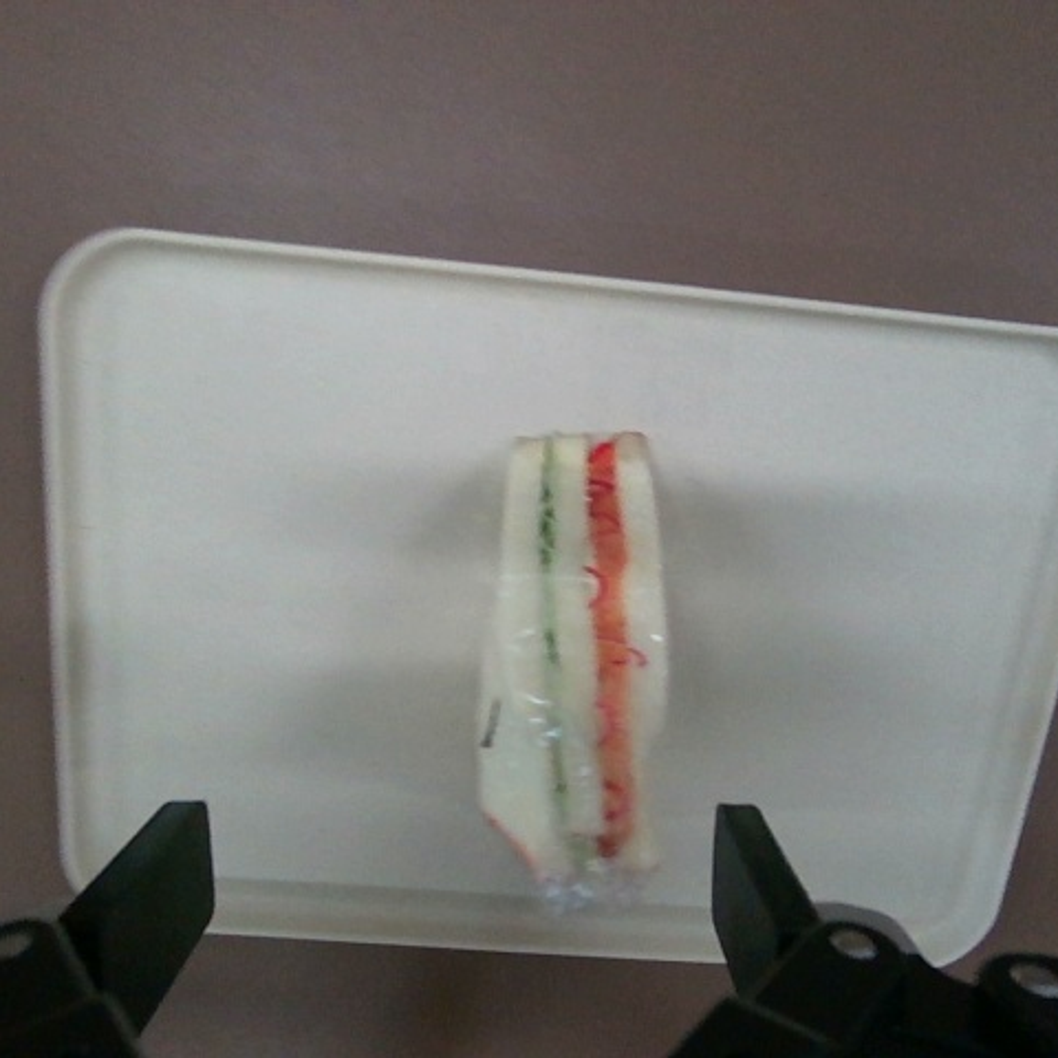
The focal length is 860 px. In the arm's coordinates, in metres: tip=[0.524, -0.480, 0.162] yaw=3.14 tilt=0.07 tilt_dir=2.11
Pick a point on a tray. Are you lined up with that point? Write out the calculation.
Tray: pixel (278, 424)
Where the gripper would land: (482, 585)
Error right in the image ≈ -0.070 m
Error up in the image ≈ 0.061 m
Image right, in the arm's axes = (cos(yaw), sin(yaw)) = (cos(3.14), sin(3.14)) = (-1.000, 0.002)
Image up, in the arm's axes = (-sin(yaw), cos(yaw)) = (-0.002, -1.000)
Move = error right × image right + error up × image up = -0.070 × (-1.000, 0.002) + 0.061 × (-0.002, -1.000) = (0.070, -0.061) m
Goal = tip + move = (0.524, -0.480) + (0.070, -0.061) = (0.594, -0.541) m
Distance to move = √(0.070² + (-0.061)²) = 0.093 m
Lined up (within 0.02 m)? 0.093 ≥ 0.02, so no
